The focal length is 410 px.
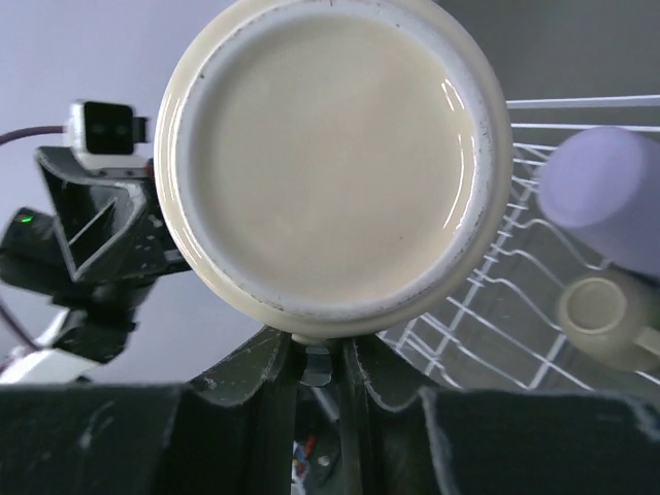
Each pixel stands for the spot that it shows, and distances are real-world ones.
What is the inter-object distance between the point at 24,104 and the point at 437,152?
0.80 metres

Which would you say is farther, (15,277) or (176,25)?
(176,25)

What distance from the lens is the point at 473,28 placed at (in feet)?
2.12

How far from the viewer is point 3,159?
2.188ft

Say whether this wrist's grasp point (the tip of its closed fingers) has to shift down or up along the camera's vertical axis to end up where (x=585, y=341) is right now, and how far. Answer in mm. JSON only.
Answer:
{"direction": "down", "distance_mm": 42}

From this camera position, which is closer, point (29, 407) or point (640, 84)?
point (29, 407)

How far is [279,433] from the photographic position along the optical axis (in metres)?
0.07

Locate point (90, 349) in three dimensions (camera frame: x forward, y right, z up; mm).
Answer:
(378, -226, -93)

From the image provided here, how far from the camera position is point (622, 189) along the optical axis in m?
0.21

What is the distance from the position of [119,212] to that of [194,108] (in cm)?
17.6

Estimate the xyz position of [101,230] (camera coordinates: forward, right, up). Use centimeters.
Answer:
(25.0, -14.2, 1.3)

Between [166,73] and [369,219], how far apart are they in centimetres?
75.6

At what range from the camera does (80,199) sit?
26.3 centimetres

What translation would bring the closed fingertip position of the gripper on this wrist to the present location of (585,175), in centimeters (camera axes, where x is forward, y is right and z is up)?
(7.8, 14.9, 6.3)

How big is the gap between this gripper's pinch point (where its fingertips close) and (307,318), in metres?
0.06

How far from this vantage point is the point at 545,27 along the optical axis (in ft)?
1.68

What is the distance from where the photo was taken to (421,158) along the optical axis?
9.3 centimetres

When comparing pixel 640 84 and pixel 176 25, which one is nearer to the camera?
pixel 640 84

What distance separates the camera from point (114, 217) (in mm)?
241

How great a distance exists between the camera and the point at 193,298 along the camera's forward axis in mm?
854

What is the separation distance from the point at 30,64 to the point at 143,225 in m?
0.63

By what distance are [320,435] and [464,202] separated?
1.890 feet

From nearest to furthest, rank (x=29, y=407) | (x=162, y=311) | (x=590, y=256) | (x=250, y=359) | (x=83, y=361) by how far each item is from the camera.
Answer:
1. (x=29, y=407)
2. (x=250, y=359)
3. (x=590, y=256)
4. (x=83, y=361)
5. (x=162, y=311)

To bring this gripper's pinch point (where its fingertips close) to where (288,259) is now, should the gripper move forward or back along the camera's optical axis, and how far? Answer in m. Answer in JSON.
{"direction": "back", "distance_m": 0.054}

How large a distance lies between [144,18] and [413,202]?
30.59 inches

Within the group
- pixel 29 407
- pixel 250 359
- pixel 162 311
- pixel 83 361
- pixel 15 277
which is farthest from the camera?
pixel 162 311

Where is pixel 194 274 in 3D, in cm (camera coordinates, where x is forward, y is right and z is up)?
(84.1, -28.2, -5.0)
